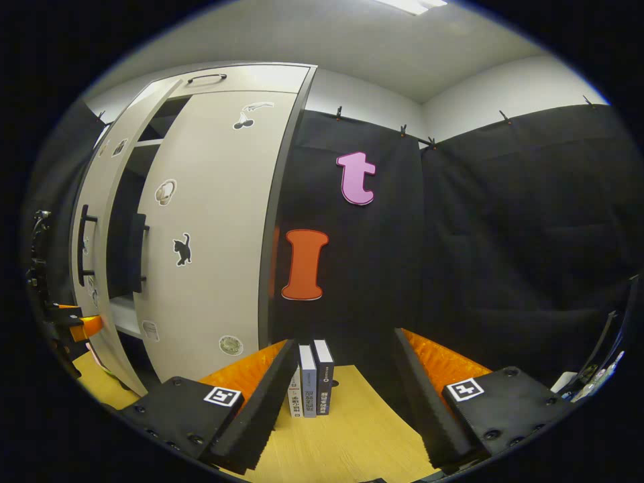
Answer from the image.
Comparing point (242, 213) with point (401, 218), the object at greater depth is point (401, 218).
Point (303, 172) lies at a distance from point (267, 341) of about 86.4 cm.
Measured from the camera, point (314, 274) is 97.4 cm away.
